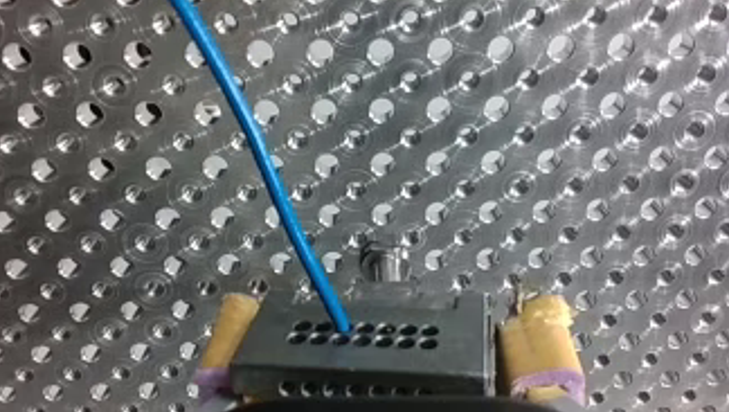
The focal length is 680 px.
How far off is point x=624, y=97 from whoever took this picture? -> 22.2 centimeters
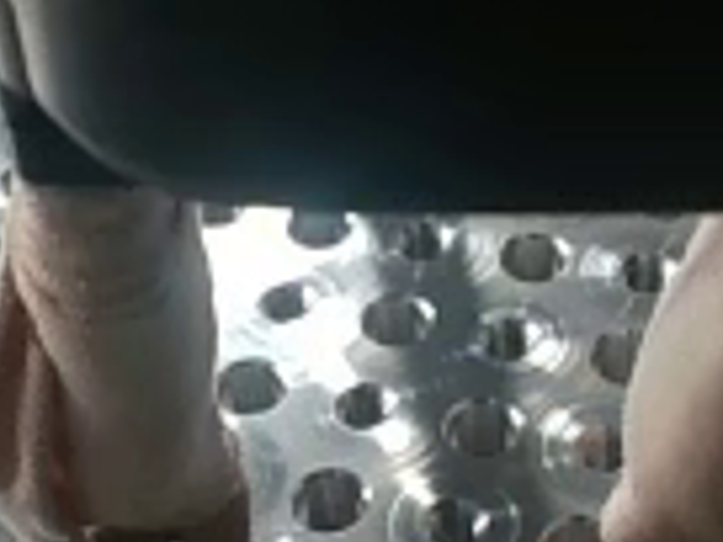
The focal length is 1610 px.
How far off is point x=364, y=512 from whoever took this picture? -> 17.8 centimeters
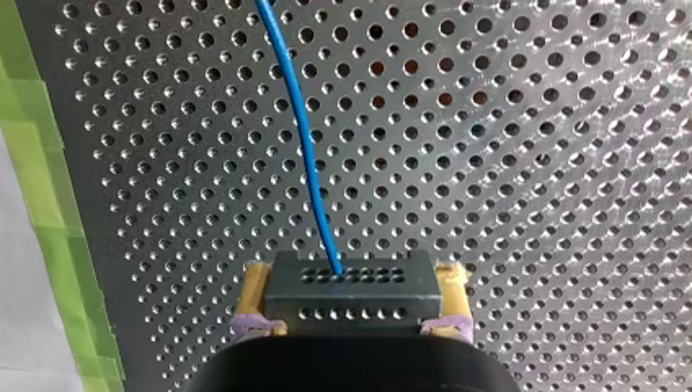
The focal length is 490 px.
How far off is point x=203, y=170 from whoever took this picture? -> 33.0 centimeters
